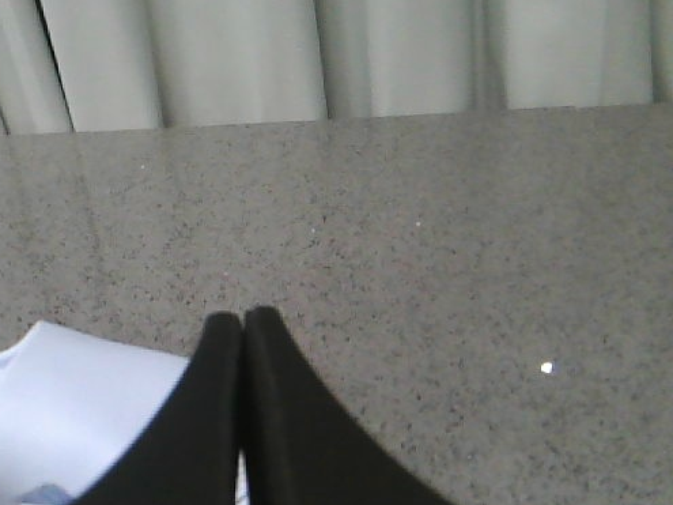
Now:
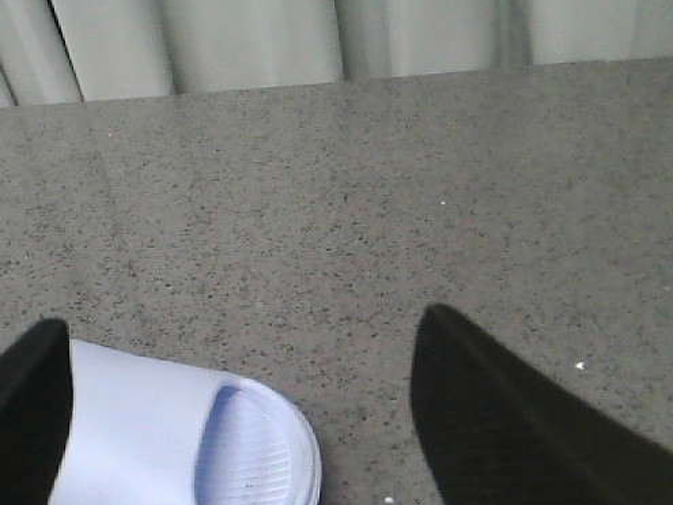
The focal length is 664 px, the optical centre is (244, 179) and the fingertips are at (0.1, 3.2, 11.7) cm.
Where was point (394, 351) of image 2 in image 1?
[367, 354]
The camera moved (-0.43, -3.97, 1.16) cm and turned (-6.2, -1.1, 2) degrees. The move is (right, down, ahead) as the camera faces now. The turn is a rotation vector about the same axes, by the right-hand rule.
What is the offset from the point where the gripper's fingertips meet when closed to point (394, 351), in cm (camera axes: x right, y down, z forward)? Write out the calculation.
Match in image 1: (367, 354)
Lens distortion: small
Corrected for the turn = (367, 354) rotated by (6.2, 1.1, -2) degrees = (382, 275)
Shift in y = 275 - 351 = -76 px
Pixels from centre = 275 - 179 = 96 px
Depth = (focal length * move down - pixels from centre * move ahead) / shift = (664 * (-3.97) - 96 * 1.16) / (-76) = (-2636.08 - 111.36) / (-76) = -2747.44 / (-76) = 36.2 cm
Right of the camera = (x - centre x) * depth / focal length = (394 - 244) * 36.2 / 664 = 8.2 cm
Down from the camera = (y - centre y) * depth / focal length = (351 - 179) * 36.2 / 664 = 9.4 cm
Offset = (right, down, depth) - fingertips = (8.2, 9.4, 36.2) - (0.1, 3.2, 11.7) = (8.1, 6.2, 24.5) cm
Would closing now pinch that exact spot? no
